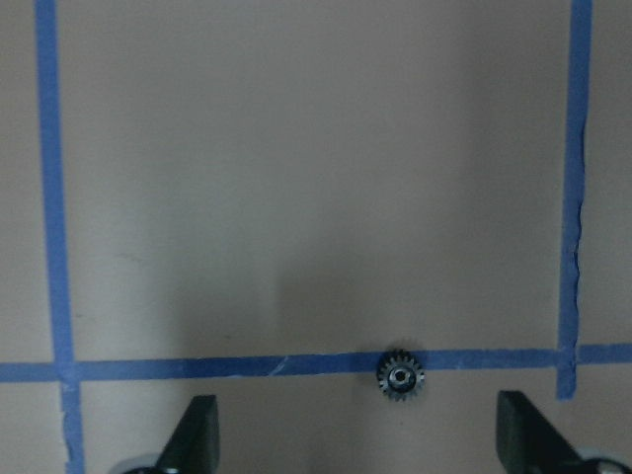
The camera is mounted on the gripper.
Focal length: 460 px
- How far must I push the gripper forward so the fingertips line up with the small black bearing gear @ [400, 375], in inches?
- 2.3in
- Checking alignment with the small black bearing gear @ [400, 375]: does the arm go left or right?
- right
